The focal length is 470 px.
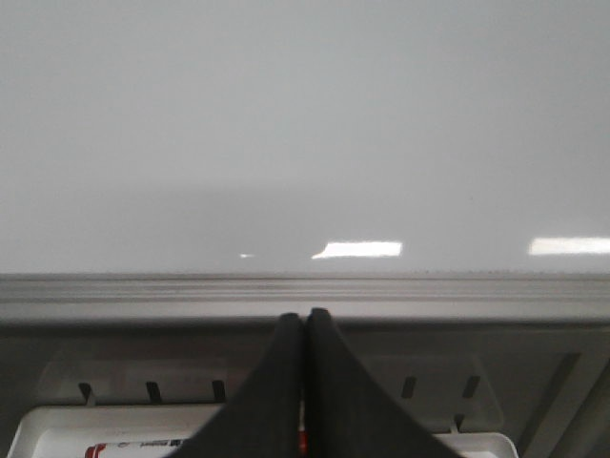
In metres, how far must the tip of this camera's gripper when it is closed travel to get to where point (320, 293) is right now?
0.073

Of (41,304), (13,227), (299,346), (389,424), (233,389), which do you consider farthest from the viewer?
(233,389)

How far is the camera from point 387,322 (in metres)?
0.188

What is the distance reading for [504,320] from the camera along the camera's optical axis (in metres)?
0.187

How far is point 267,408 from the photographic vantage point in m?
0.073

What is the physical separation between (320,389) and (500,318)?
0.428ft

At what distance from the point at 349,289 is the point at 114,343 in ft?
0.347

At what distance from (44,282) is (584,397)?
0.913ft

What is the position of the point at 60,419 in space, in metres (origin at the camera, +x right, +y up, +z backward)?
(-0.155, -0.125, -0.293)

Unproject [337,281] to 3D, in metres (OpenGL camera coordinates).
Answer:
(0.012, -0.025, -0.189)

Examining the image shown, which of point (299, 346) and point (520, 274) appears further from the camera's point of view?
point (520, 274)

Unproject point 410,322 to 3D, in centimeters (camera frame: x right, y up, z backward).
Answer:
(4.1, -4.1, -18.8)

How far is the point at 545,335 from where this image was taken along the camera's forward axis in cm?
20.2

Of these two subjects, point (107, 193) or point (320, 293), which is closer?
point (320, 293)

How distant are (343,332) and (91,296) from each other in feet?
0.334

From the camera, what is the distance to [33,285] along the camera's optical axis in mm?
185

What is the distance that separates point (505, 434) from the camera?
0.318m

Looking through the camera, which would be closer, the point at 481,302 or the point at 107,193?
the point at 481,302

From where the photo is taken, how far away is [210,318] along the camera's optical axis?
0.184m

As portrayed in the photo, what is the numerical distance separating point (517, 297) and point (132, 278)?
0.507 feet

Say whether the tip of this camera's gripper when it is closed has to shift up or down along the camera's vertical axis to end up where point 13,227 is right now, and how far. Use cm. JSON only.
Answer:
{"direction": "up", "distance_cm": 2.8}

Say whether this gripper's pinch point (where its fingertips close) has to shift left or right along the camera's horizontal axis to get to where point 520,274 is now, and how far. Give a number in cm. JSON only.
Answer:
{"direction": "right", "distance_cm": 8.6}

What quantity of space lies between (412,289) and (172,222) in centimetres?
11.6

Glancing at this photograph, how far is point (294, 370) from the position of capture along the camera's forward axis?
0.085 meters

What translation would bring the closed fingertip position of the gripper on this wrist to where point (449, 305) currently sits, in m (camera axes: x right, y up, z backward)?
(0.056, -0.003, -0.070)

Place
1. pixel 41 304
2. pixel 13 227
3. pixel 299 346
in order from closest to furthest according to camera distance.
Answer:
pixel 299 346
pixel 41 304
pixel 13 227

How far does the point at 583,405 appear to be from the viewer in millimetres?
270
